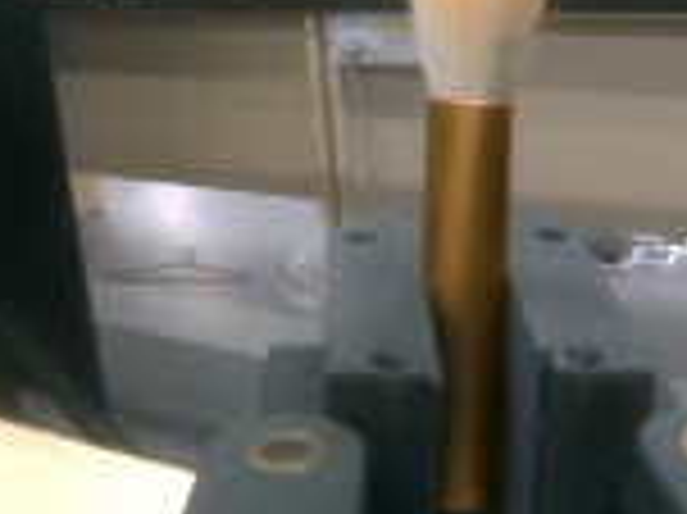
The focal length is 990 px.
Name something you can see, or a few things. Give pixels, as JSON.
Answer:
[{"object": "makeup brush", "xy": [470, 216]}]

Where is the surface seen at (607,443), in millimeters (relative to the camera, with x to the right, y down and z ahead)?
(21, 14, 77)

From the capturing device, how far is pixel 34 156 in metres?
1.357

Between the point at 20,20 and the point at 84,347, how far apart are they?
482mm

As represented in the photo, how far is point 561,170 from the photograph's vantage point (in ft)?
4.927

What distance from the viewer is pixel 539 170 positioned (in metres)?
1.520

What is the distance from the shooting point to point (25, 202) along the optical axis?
1393mm

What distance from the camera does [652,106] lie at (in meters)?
1.398

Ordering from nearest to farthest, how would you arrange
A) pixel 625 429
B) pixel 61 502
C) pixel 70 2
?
pixel 625 429, pixel 61 502, pixel 70 2

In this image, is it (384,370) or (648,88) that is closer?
(384,370)

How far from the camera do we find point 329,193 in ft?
5.580

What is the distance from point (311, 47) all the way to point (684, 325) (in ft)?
2.896

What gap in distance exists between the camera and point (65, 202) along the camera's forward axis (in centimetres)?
137.7

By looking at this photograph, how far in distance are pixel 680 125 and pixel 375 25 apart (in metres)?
0.482

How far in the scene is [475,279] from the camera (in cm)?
9.1

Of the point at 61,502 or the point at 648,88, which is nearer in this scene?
the point at 61,502

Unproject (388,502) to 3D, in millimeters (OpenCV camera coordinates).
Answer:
(4, 19, 79)
